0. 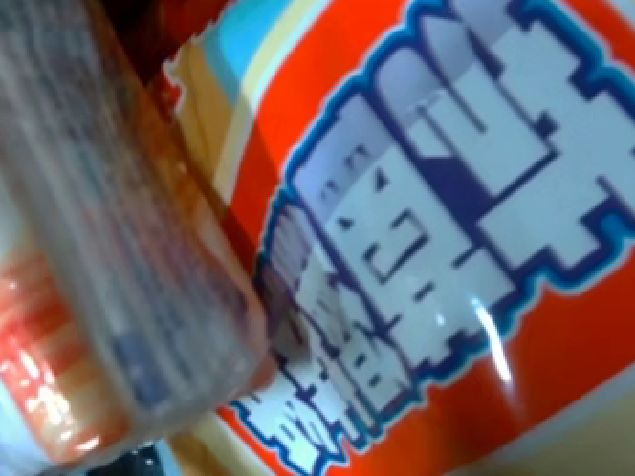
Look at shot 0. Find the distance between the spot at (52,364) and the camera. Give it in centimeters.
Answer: About 7.9 cm
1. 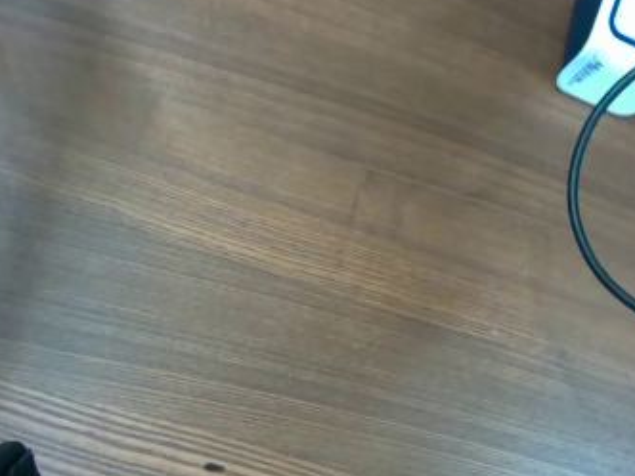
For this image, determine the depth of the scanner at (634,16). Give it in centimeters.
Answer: About 49.4 cm
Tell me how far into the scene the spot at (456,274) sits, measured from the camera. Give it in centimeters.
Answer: About 48.3 cm
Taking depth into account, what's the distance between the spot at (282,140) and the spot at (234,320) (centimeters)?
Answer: About 14.0 cm
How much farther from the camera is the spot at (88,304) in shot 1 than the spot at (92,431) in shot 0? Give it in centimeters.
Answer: 33.7 cm
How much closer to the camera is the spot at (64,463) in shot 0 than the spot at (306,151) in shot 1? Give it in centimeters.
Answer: 39.6 cm
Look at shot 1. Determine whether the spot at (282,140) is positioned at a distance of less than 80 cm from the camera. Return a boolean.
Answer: True
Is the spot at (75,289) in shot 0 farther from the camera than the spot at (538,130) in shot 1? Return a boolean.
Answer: False
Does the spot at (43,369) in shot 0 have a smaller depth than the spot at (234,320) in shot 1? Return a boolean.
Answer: True
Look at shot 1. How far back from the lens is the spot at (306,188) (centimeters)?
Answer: About 47.0 cm
